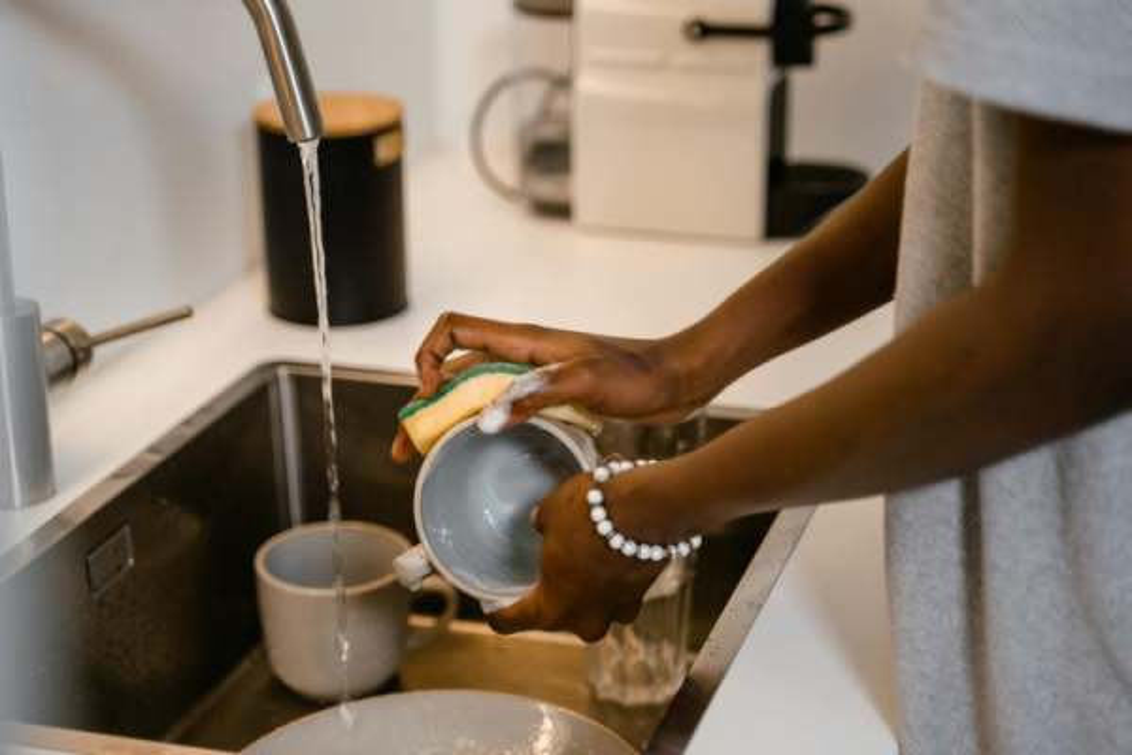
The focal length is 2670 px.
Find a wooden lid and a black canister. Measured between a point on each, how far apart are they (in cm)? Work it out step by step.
Wooden lid: pixel (340, 114), depth ≈ 181.6 cm
Black canister: pixel (344, 212), depth ≈ 177.2 cm
Offset across the image ≈ 7.0 cm
Depth offset = 181.6 − 177.2 = 4.4 cm
Straight-line distance = √(offset across the image² + depth offset²) = √(7.0² + 4.4²) = 8.3 cm
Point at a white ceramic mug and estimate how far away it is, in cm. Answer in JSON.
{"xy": [489, 506], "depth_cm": 144.8}
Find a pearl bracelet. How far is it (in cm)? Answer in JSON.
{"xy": [623, 538], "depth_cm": 130.7}
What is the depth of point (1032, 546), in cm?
123.8
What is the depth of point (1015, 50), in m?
1.116
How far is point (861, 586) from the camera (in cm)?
145.9
